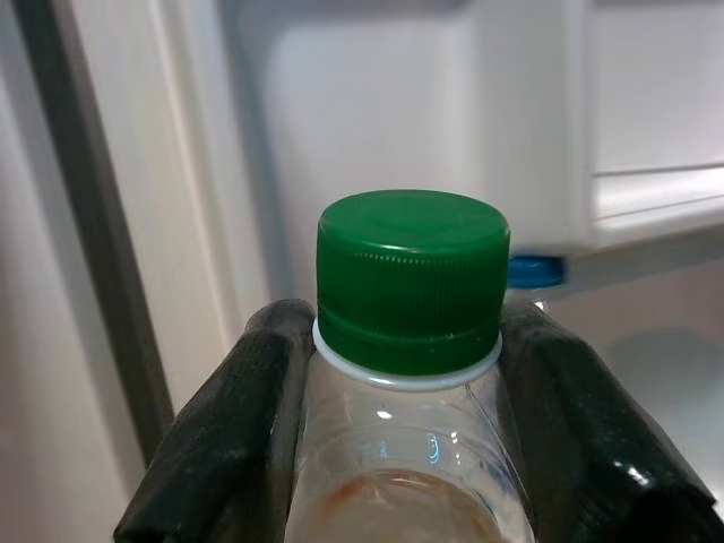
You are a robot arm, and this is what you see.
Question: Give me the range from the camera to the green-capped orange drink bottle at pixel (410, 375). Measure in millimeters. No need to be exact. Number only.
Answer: 70

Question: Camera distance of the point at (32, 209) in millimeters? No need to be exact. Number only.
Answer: 210

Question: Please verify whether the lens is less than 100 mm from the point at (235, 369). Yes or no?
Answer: yes

